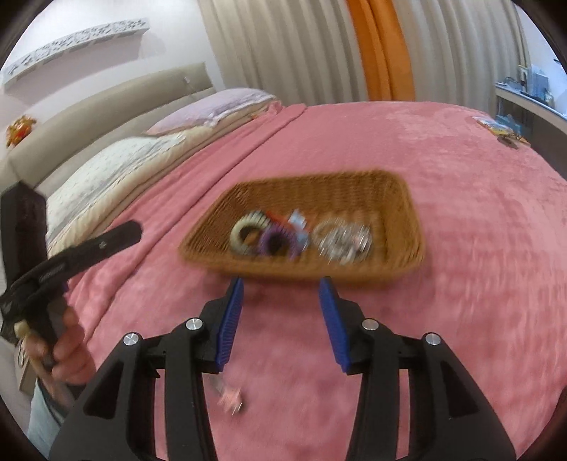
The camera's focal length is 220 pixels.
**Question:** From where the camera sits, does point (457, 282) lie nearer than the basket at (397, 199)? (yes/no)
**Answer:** yes

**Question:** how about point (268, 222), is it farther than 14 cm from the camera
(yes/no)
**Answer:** yes

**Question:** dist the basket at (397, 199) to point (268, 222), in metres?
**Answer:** 0.169

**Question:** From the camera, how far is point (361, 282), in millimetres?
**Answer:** 218

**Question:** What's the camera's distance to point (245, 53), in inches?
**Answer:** 62.6

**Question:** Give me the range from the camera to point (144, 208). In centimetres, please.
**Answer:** 51.8

